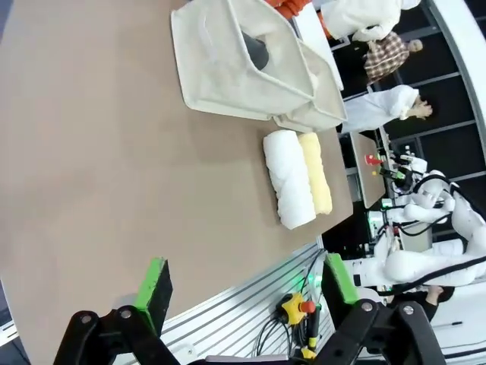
Input: Confirm or deny: the white towel is wider than 0.18 m.
Output: no
Input: length the white towel please
[m]
Output: I'd guess 0.204 m.
